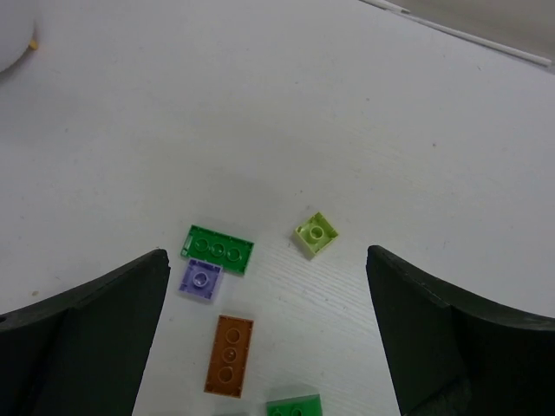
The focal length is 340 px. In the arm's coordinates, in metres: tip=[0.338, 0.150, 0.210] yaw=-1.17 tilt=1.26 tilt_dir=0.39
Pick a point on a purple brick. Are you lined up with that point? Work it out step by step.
Purple brick: at (201, 277)
Going straight down, the gripper lands at: (264, 306)
Offset right in the picture ~ -0.057 m
Offset up in the picture ~ 0.023 m
Picture right, in the arm's axes = (cos(yaw), sin(yaw)) = (cos(-1.17), sin(-1.17)) = (0.390, -0.921)
Picture up, in the arm's axes = (-sin(yaw), cos(yaw)) = (0.921, 0.390)
Move = offset right * picture right + offset up * picture up = -0.057 * (0.390, -0.921) + 0.023 * (0.921, 0.390) = (-0.001, 0.061) m
Target = tip + move = (0.338, 0.150) + (-0.001, 0.061) = (0.337, 0.211) m
Distance to move = sqrt((-0.001)**2 + 0.061**2) = 0.061 m
Lined up (within 0.02 m)? 0.061 >= 0.02, so no
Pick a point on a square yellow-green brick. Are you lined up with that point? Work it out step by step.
Square yellow-green brick: at (315, 234)
Going straight down, the gripper lands at: (264, 306)
Offset right in the picture ~ 0.049 m
Offset up in the picture ~ 0.066 m
Picture right, in the arm's axes = (cos(yaw), sin(yaw)) = (cos(-1.17), sin(-1.17)) = (0.390, -0.921)
Picture up, in the arm's axes = (-sin(yaw), cos(yaw)) = (0.921, 0.390)
Move = offset right * picture right + offset up * picture up = 0.049 * (0.390, -0.921) + 0.066 * (0.921, 0.390) = (0.080, -0.019) m
Target = tip + move = (0.338, 0.150) + (0.080, -0.019) = (0.418, 0.131) m
Distance to move = sqrt(0.080**2 + (-0.019)**2) = 0.082 m
Lined up (within 0.02 m)? 0.082 >= 0.02, so no
